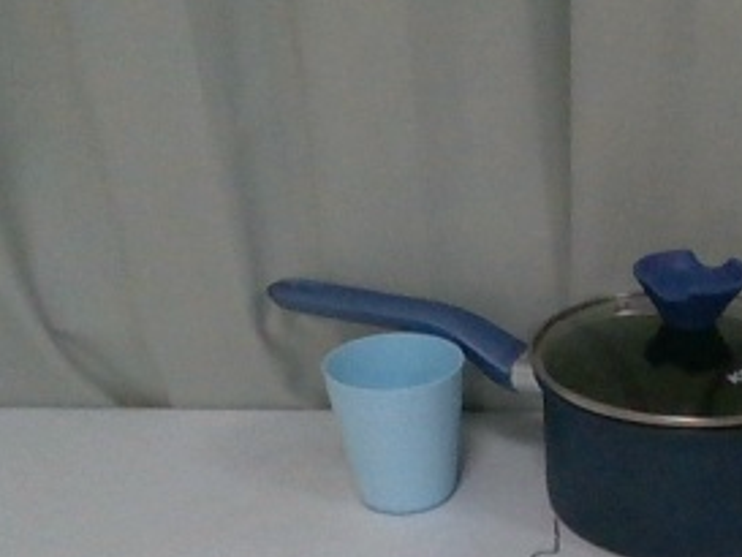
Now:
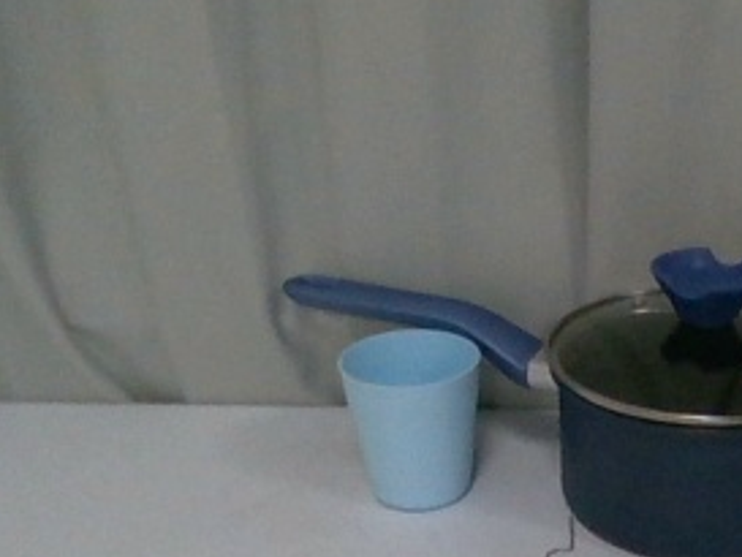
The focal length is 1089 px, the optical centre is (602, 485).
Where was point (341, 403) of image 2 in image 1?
[325, 406]
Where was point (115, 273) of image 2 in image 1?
[99, 277]
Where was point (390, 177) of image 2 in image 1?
[373, 181]
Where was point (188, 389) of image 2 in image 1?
[173, 394]
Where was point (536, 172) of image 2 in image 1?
[520, 175]
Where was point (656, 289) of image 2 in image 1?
[639, 291]
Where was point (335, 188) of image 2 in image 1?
[319, 192]
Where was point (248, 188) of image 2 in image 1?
[232, 192]
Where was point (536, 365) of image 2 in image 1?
[520, 368]
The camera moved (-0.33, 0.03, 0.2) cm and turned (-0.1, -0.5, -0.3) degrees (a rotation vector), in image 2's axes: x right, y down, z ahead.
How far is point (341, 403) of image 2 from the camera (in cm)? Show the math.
Match in image 1: (325, 406)
Lens distortion: small
Without the rotation = (325, 406) rotated by (0.1, 0.5, 0.3) degrees = (335, 403)
Parallax in x = 335 - 341 = -6 px, too small to triangulate
Depth by eye ~ 71.4 cm
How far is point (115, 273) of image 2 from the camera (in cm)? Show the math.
Match in image 1: (99, 277)
Lens distortion: small
Without the rotation = (99, 277) rotated by (0.1, 0.5, 0.3) degrees = (111, 273)
Parallax in x = 111 - 115 = -4 px, too small to triangulate
Depth by eye ~ 65.2 cm
